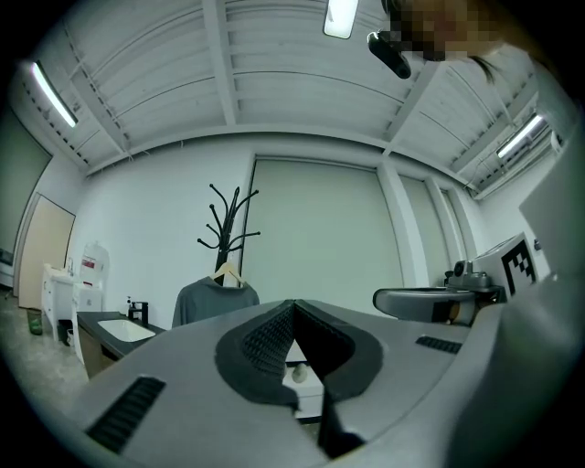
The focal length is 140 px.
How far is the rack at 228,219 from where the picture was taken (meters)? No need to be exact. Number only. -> 0.75
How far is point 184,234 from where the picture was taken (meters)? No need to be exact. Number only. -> 1.01
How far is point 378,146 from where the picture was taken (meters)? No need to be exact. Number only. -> 1.46
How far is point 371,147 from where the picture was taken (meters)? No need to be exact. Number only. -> 1.58
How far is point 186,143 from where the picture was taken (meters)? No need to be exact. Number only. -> 1.40
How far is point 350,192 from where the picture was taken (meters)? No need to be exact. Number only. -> 1.50
